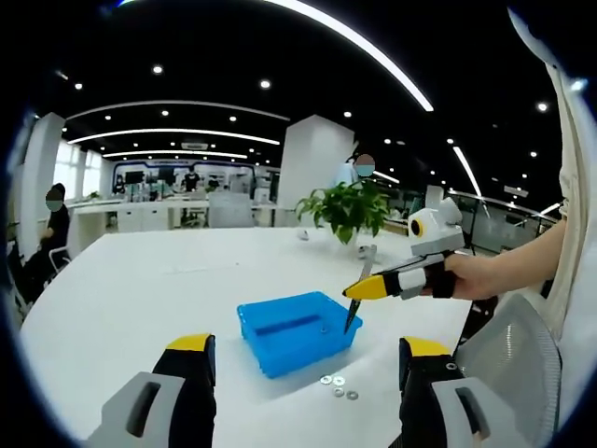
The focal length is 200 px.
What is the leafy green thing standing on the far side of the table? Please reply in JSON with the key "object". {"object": "plant"}
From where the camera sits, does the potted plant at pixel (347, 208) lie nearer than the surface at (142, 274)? no
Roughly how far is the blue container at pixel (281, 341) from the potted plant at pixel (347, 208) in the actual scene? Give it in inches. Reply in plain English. A straight line from the blue container at pixel (281, 341) to the potted plant at pixel (347, 208) would be 21.6 inches long.
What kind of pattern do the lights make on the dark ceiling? Long glowing white strips and scattered round spots of light stand out against the black ceiling.
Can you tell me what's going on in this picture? In a bright open office, someone holds a hand-held gripper over a blue plastic box on a white table, with a few small metal rings lying beside it.
